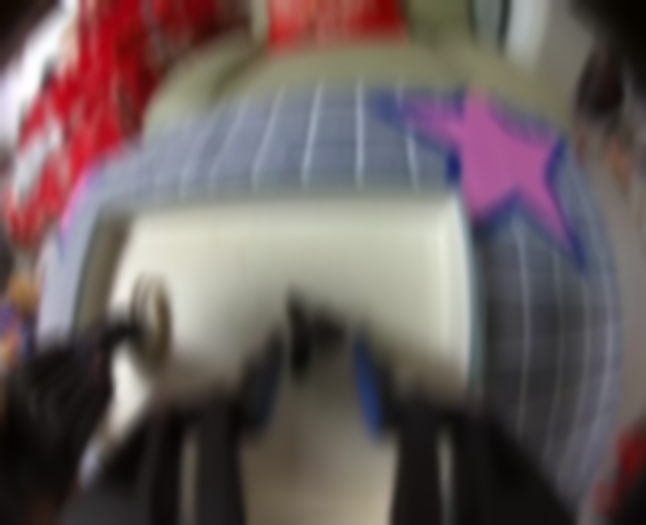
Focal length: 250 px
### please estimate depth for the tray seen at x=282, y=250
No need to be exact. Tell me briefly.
That's 153 mm.

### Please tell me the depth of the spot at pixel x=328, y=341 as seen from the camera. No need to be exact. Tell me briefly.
128 mm.

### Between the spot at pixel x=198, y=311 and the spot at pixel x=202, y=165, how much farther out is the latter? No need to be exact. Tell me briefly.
Roughly 43 mm.

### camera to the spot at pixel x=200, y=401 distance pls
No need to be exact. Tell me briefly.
Somewhere near 67 mm.

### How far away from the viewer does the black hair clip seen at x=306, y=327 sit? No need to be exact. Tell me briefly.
Looks like 128 mm.

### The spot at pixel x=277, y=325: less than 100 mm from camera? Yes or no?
No

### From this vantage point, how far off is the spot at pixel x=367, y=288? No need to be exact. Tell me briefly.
138 mm, roughly.

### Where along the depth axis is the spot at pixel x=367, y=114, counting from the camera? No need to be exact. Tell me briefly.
Somewhere near 178 mm.

